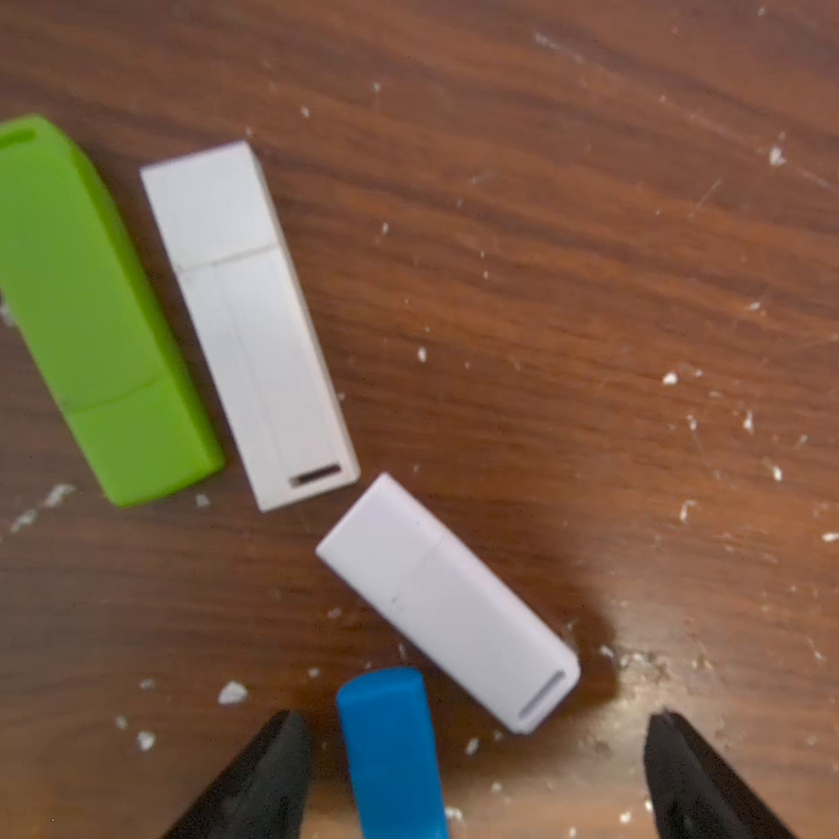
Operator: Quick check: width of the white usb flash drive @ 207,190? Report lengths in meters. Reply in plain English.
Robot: The width across the white usb flash drive @ 207,190 works out to 0.017 metres.
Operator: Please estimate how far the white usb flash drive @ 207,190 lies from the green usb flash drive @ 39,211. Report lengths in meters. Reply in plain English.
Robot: The distance from the white usb flash drive @ 207,190 to the green usb flash drive @ 39,211 is 0.023 metres.
